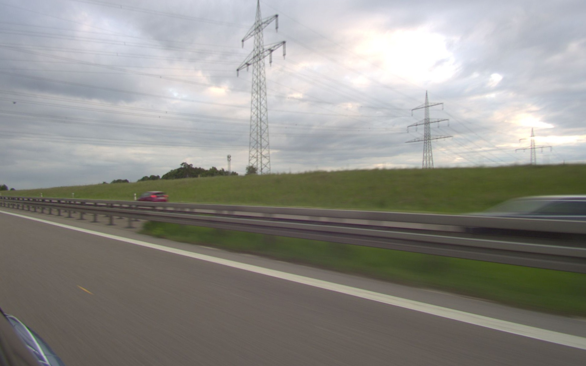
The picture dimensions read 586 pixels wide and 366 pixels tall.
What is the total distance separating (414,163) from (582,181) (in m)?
15.3

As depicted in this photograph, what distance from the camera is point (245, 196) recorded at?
1457 inches

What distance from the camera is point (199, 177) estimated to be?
62601mm

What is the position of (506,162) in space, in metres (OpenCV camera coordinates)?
(19.45, -1.79, 29.53)

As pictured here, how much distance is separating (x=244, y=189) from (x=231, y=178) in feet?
37.0

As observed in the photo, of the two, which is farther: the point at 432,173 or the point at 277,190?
the point at 277,190

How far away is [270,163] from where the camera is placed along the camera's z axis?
76.3 metres

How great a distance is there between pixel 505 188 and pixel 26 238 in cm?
2704

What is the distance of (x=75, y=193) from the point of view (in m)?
76.9

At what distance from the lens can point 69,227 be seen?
41.4ft

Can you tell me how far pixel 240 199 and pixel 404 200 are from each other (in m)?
18.6

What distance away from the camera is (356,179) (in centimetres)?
3423

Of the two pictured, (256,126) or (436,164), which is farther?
(256,126)

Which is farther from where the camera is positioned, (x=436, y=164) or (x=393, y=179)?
(x=436, y=164)

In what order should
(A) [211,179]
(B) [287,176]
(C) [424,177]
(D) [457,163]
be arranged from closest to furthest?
1. (C) [424,177]
2. (D) [457,163]
3. (B) [287,176]
4. (A) [211,179]

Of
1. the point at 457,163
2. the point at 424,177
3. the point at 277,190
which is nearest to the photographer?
the point at 424,177

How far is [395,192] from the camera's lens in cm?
2756

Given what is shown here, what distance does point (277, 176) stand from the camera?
4382 centimetres

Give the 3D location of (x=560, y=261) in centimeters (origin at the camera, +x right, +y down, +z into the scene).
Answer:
(348, 99, 422)

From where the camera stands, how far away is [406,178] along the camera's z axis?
30503 millimetres

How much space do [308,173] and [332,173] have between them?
4368 mm

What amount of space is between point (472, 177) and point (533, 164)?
616cm

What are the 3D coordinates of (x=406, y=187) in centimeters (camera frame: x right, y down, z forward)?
(976, 34, 2760)
